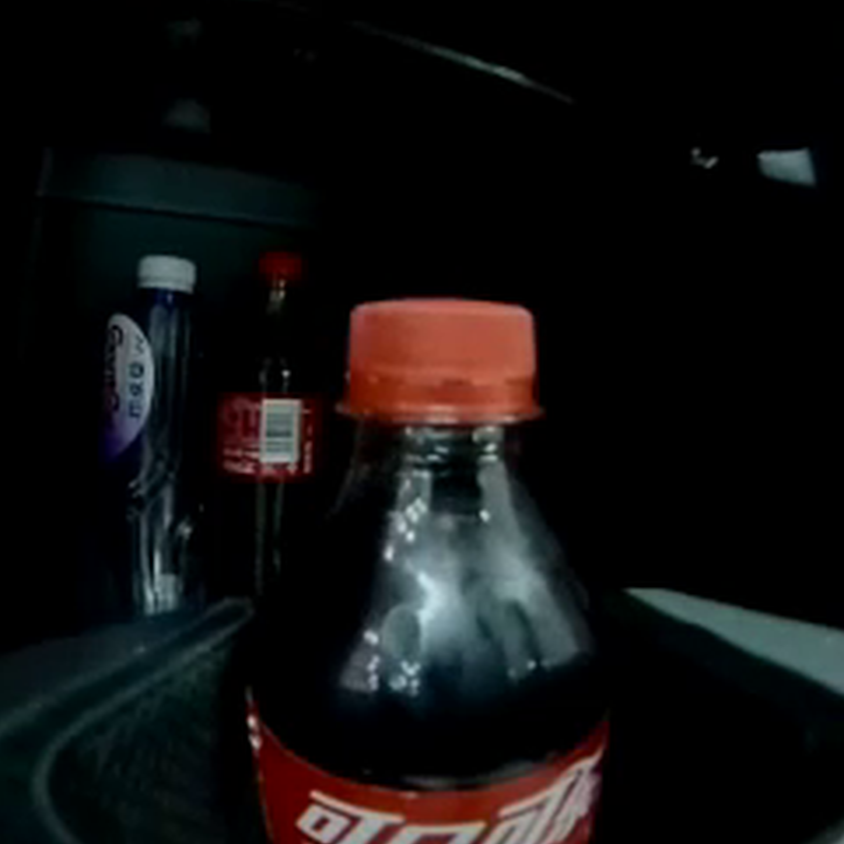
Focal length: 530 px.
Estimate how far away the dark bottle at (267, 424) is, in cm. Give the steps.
Actual size ≈ 5.8 cm
Edge pixels: (217, 422), (322, 428)
Apparent size = √((322 − 217)² + (428 − 422)²) = 105 px
Depth = focal length × actual size / apparent size = 530 × 5.8 / 105 = 29.3 cm
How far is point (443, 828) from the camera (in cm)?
7.9
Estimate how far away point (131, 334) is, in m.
0.250
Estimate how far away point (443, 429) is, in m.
0.099
